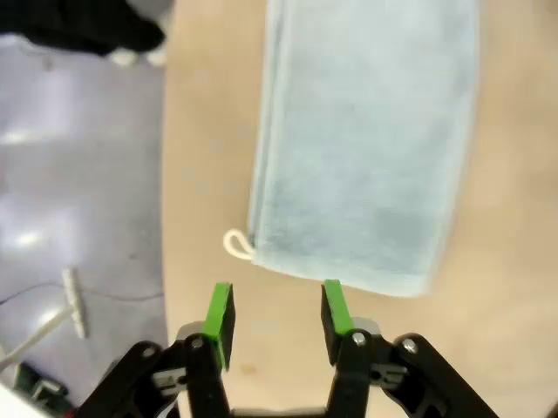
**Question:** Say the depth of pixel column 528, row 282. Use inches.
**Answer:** 10.1 in

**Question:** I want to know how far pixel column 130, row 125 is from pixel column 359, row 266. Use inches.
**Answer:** 50.1 in

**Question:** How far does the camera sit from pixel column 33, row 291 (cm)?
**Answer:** 173.3 cm

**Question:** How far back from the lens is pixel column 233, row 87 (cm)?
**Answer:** 25.7 cm

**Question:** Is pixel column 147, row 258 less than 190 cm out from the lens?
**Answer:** yes

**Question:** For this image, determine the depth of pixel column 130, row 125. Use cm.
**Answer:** 123.8 cm

